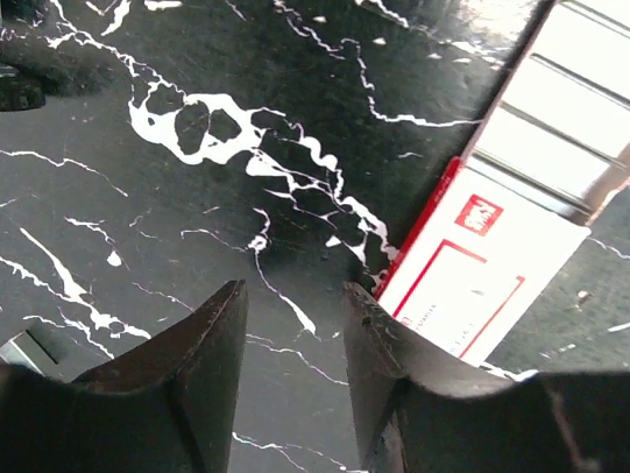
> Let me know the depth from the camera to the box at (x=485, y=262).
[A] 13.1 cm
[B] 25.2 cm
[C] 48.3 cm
A
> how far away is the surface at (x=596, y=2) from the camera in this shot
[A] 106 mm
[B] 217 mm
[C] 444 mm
A
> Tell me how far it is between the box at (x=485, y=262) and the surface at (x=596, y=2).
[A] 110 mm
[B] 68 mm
B
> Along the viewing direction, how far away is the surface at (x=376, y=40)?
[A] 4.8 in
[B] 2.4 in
A
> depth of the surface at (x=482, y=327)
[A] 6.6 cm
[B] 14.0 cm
B
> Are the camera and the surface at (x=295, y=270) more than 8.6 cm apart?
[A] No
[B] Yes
B
